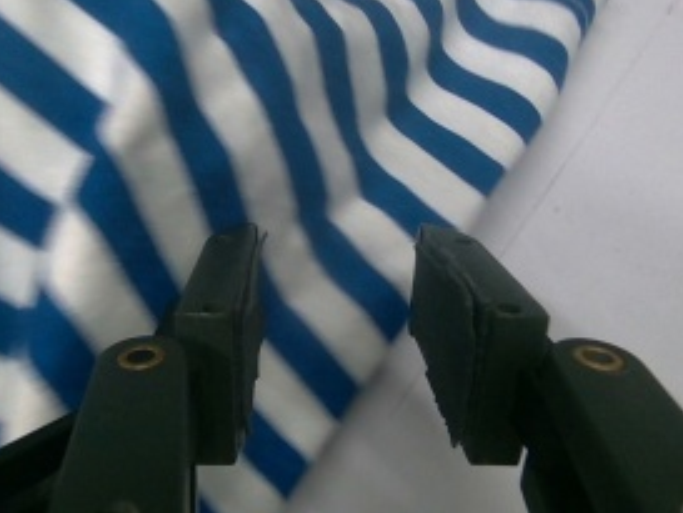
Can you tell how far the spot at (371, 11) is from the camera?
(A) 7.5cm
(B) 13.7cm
B
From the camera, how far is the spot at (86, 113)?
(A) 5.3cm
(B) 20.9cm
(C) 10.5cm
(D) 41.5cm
C
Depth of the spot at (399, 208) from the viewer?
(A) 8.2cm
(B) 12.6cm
B
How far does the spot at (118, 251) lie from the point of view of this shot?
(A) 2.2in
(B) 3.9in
B
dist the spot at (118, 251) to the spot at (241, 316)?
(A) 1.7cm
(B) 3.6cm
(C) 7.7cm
B
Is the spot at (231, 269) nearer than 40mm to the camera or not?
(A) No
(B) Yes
A
